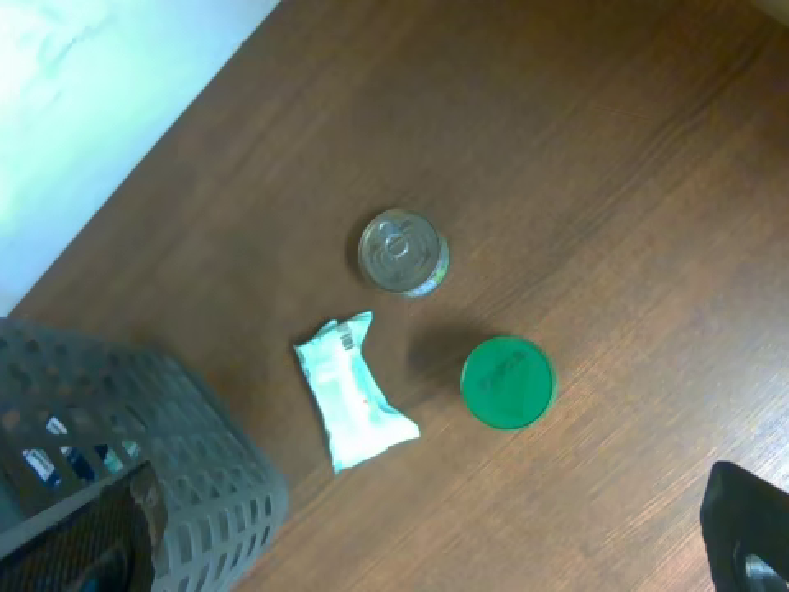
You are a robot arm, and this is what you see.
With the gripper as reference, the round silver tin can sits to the left.
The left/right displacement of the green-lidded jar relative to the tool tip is 4.7 cm right.
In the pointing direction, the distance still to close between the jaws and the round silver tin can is 36.3 cm.
